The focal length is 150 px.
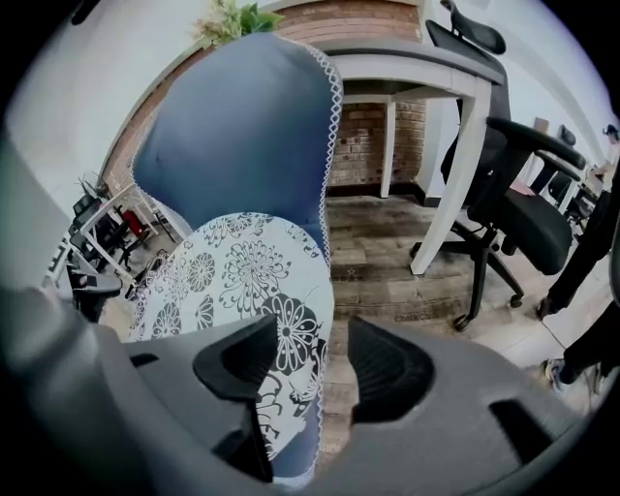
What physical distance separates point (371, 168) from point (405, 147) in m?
0.204

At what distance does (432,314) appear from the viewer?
353 millimetres

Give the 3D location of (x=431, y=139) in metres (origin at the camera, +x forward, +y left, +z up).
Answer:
(0.466, -0.546, 0.480)

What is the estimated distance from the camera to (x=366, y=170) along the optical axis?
719 mm

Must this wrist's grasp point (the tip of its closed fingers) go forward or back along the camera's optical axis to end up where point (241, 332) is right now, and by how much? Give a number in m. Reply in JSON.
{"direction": "back", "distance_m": 0.042}

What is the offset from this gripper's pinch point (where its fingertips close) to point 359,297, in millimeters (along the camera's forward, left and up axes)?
(347, -166, -120)

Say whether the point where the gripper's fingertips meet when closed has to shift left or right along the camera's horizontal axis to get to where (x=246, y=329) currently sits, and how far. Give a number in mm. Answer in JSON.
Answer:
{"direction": "left", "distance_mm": 27}

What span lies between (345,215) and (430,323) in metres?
0.578

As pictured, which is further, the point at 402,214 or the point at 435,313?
the point at 402,214

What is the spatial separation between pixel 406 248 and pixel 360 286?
249 mm

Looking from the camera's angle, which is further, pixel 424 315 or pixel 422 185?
pixel 422 185

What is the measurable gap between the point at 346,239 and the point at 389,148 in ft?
1.604

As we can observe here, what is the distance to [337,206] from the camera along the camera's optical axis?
78.7cm

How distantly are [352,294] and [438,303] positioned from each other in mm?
291

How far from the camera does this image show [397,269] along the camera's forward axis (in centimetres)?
48.0

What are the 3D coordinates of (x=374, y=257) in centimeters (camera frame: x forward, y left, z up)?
(53.6, -24.1, -4.6)

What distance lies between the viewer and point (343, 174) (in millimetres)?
763

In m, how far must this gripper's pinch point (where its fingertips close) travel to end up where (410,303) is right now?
0.451

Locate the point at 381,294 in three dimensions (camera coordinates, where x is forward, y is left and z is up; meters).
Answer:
(0.440, -0.228, -0.163)

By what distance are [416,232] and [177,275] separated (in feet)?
2.606

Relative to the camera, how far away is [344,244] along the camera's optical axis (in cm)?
60.9

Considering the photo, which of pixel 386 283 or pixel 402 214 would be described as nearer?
pixel 386 283

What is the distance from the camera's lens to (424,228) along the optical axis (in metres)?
0.561

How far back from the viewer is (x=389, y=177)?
67.3 cm

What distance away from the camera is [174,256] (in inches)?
9.37
